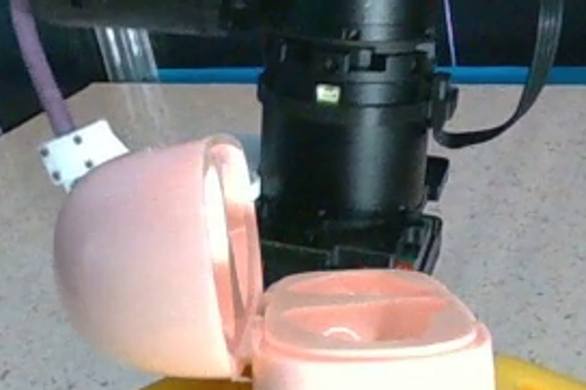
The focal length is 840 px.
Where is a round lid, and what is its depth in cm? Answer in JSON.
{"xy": [156, 240], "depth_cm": 6.5}
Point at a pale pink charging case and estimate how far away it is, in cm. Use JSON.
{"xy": [367, 363], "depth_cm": 6.0}
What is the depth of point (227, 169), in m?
0.081
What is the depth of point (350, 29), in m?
0.249
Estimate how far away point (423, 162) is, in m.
0.277
